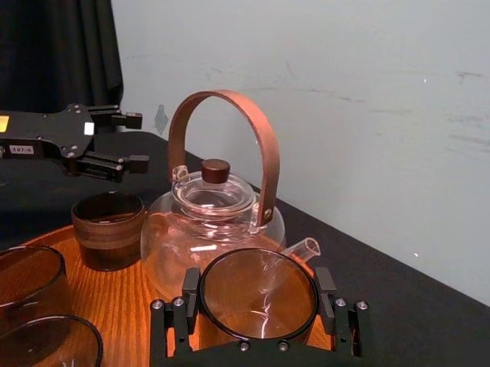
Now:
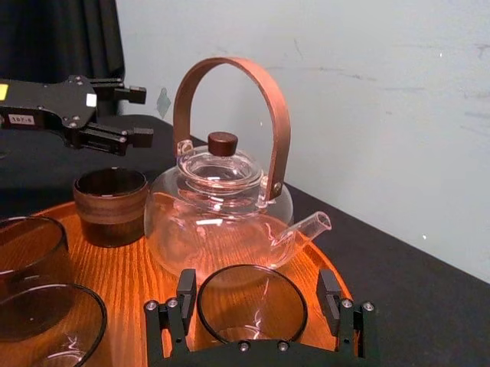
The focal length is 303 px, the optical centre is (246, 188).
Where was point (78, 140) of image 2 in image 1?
[76, 168]
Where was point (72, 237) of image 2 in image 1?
[70, 262]
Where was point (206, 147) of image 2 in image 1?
[200, 173]
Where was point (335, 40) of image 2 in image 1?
[325, 64]
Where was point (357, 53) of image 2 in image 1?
[346, 76]
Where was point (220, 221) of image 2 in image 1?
[214, 247]
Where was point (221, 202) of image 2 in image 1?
[215, 228]
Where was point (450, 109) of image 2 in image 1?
[436, 132]
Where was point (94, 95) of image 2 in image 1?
[92, 124]
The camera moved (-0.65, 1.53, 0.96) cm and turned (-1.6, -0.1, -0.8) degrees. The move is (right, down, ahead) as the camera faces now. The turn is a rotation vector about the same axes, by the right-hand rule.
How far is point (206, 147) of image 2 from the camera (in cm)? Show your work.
Same point in image 1: (200, 173)
Lens distortion: small
With the camera's turn undone = (200, 173) rotated by (1.6, 0.1, 0.8) degrees = (201, 164)
Disparity in y = 164 - 147 = 17 px
Pixels from centre = 164 - 188 = -24 px
Depth = (focal length * move down - pixels from centre * move ahead) / disparity = (303 * 1.53 - (-24) * 0.96) / 17 = (463.59 - (-23.04)) / 17 = 486.63 / 17 = 28.6 cm
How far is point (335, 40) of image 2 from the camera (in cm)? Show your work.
Same point in image 1: (325, 64)
Lens distortion: small
With the camera's turn undone = (325, 64) rotated by (1.6, 0.1, 0.8) degrees = (328, 55)
Disparity in y = 55 - 40 = 15 px
Pixels from centre = 55 - 188 = -133 px
Depth = (focal length * move down - pixels from centre * move ahead) / disparity = (303 * 1.53 - (-133) * 0.96) / 15 = (463.59 - (-127.68)) / 15 = 591.27 / 15 = 39.4 cm
